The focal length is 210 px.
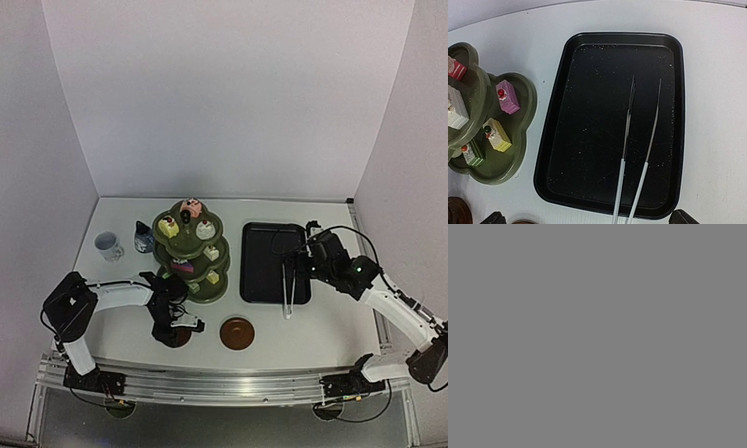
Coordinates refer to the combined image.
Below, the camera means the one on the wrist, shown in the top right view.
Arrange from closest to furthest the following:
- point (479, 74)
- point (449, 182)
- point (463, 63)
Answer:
point (479, 74) → point (463, 63) → point (449, 182)

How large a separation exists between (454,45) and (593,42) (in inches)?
11.41

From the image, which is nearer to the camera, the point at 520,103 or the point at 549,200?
the point at 549,200

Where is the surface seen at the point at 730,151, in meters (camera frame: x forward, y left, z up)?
(0.303, -0.233, -0.066)

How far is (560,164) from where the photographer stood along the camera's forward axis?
35.2cm

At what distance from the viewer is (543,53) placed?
1.486 feet

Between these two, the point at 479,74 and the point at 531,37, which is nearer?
the point at 479,74

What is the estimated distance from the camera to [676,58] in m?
0.374

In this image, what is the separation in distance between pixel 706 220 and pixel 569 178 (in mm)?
246

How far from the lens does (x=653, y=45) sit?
0.402 meters

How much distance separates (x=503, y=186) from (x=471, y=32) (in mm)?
518

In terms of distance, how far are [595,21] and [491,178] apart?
16.56 inches

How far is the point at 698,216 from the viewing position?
27.8 centimetres

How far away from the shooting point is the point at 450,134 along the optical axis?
0.871 ft

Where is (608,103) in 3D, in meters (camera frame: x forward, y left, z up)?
(0.377, -0.021, 0.016)

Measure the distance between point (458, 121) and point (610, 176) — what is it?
0.256m

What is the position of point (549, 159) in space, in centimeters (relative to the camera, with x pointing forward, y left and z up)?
(35.6, 8.7, -8.6)

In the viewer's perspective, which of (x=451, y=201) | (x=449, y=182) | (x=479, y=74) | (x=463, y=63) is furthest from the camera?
(x=449, y=182)

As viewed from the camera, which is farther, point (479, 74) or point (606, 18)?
point (606, 18)

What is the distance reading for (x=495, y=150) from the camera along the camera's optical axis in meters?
0.382

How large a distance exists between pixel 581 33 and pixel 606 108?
17.6cm

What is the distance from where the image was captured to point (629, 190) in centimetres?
31.5

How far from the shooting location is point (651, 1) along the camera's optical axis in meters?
0.454
